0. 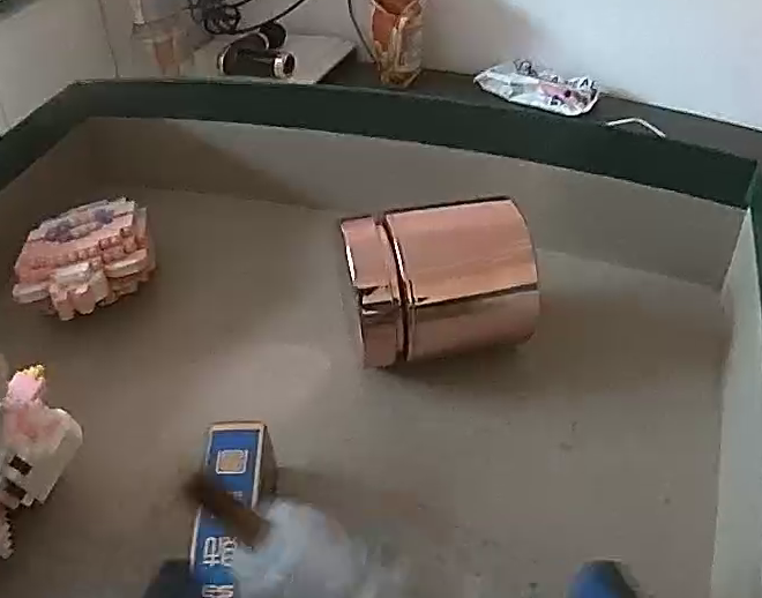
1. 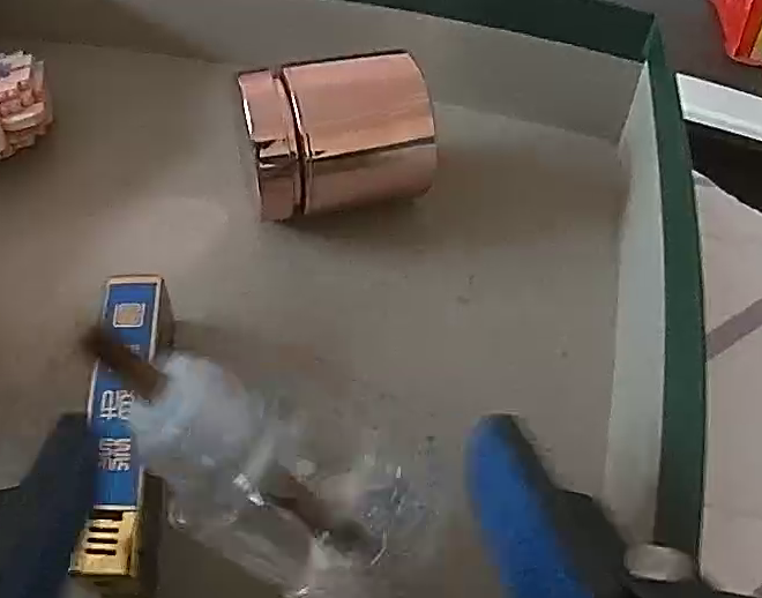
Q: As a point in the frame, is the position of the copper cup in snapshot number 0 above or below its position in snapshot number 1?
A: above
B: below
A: B
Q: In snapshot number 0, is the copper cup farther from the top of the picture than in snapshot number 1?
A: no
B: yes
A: B
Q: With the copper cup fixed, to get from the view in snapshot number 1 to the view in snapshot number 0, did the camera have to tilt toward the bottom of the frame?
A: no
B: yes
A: A
